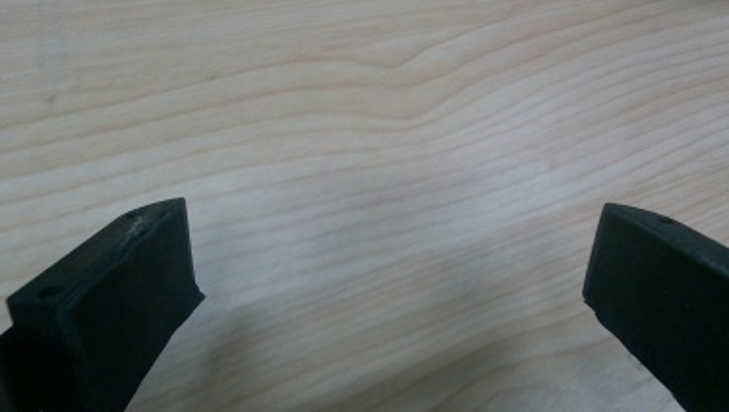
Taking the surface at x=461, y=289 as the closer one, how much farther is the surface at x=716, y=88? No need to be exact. Roughly 4 centimeters.
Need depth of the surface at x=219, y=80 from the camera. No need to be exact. Depth: 15 centimeters.
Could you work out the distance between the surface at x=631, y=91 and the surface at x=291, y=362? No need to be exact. About 15 centimeters.
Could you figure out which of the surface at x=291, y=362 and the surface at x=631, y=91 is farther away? The farther one is the surface at x=631, y=91.
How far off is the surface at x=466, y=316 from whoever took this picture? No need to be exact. The camera is 12 centimeters from the surface at x=466, y=316.
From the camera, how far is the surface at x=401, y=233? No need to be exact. The surface at x=401, y=233 sits about 13 centimeters away.
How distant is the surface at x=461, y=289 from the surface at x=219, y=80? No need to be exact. Estimated: 11 centimeters.
